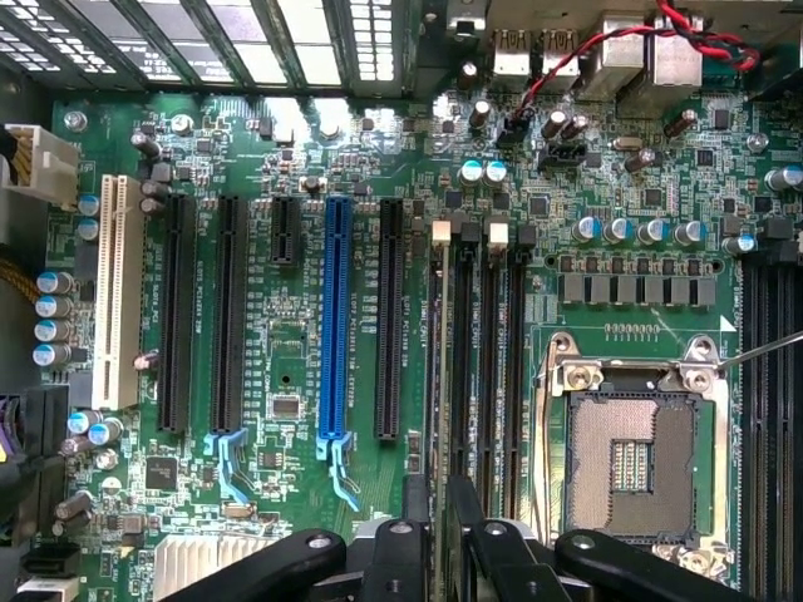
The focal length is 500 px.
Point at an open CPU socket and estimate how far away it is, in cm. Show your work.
Position in the image: (627, 464)
Opposite edges: (532, 452), (728, 457)
Apparent size = √((728 - 532)² + (457 - 452)²) = 196 px
Real size ≈ 7.8 cm
Depth = focal length × real size / apparent size = 500 × 7.8 / 196 = 19.9 cm
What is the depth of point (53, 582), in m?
0.184
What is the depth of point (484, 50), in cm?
18.7
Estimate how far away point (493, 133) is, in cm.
19.6
